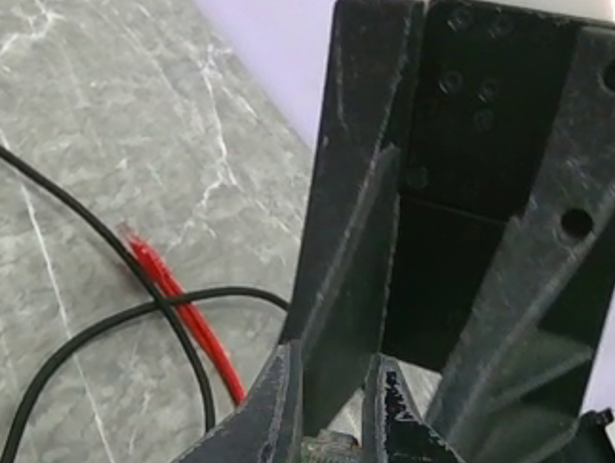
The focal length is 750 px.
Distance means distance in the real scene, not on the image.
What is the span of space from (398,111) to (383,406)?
0.286 feet

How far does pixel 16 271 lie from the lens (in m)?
0.442

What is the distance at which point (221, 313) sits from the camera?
54.4cm

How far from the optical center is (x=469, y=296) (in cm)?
19.6

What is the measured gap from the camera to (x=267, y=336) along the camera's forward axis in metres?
0.563

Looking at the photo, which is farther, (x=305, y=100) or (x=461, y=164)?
(x=305, y=100)

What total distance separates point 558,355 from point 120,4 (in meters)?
0.662

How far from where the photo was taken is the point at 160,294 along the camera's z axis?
492 millimetres

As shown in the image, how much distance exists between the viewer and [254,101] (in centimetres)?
81.4

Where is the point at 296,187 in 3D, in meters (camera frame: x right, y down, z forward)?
(-0.010, -0.043, 0.753)

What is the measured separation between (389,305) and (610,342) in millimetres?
653

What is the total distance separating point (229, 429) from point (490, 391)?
72 millimetres

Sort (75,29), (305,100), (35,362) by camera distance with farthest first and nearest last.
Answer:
(305,100) > (75,29) > (35,362)

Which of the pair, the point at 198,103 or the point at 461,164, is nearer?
the point at 461,164

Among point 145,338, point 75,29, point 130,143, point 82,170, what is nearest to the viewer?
point 145,338

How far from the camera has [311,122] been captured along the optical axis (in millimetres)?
877

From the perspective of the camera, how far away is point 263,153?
2.459ft

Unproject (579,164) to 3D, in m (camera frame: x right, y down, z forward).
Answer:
(0.058, -0.014, 0.156)

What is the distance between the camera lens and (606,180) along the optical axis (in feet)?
0.503

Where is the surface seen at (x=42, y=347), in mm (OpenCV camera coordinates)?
(-144, 64, 418)

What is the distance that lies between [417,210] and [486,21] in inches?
1.97

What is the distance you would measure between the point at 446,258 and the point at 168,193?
425 millimetres

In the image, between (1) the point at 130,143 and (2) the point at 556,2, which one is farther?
(1) the point at 130,143
